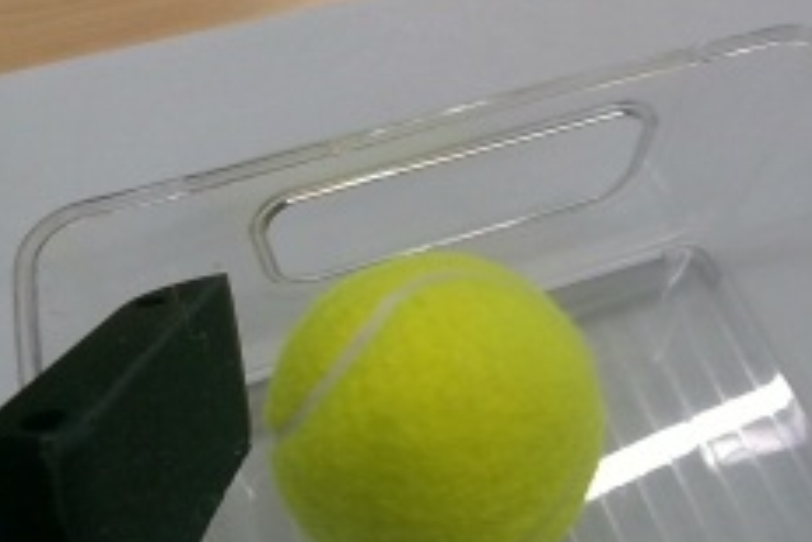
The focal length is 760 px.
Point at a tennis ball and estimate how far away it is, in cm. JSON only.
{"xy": [435, 400], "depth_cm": 12.7}
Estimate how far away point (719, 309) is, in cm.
20.9
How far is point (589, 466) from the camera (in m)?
0.15
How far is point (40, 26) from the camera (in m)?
0.28
